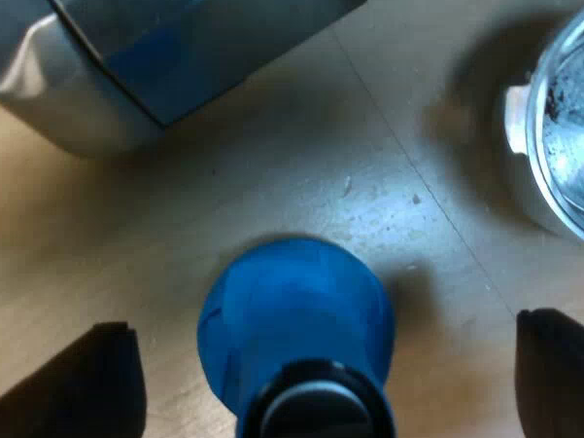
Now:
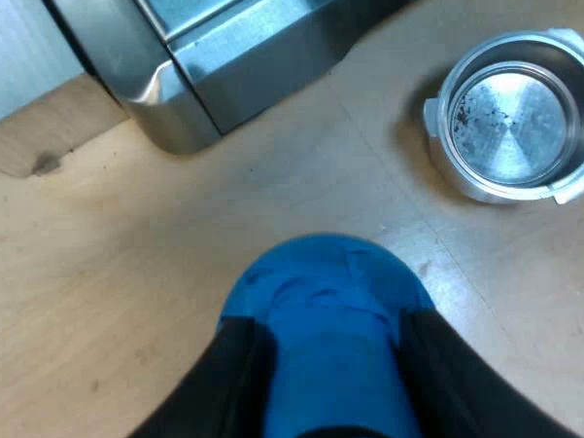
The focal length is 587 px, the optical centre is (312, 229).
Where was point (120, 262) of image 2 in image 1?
[9, 309]
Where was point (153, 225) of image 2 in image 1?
[59, 253]
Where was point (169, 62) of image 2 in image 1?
[51, 19]
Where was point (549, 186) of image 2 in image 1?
out of view
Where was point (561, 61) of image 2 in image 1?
out of view
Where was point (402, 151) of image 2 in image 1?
[444, 145]
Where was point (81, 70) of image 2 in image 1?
out of view
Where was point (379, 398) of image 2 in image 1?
on the gripper
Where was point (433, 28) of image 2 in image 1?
out of view
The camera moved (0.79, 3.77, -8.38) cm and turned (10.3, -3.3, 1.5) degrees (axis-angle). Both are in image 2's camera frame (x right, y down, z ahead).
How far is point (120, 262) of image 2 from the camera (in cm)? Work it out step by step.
Same point in image 1: (9, 309)
Lens distortion: small
With the camera's turn undone = (9, 309) rotated by (-10.3, 3.3, -1.5) degrees = (43, 424)
Disparity in y = 424 − 262 = 162 px
Pixels from centre = 424 − 229 = 195 px
Depth = (focal length × move down − pixels from centre × move ahead) ÷ disparity = (587 × 3.77 − 195 × (-8.38)) ÷ 162 = (2212.99 − (-1634.1)) ÷ 162 = 3847.09 ÷ 162 = 23.7 cm
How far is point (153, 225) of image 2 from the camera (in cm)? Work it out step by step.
Same point in image 1: (59, 253)
Lens distortion: small
With the camera's turn undone = (59, 253) rotated by (-10.3, 3.3, -1.5) degrees = (95, 365)
Disparity in y = 365 − 225 = 140 px
Pixels from centre = 365 − 229 = 136 px
Depth = (focal length × move down − pixels from centre × move ahead) ÷ disparity = (587 × 3.77 − 136 × (-8.38)) ÷ 140 = (2212.99 − (-1139.68)) ÷ 140 = 3352.67 ÷ 140 = 23.9 cm
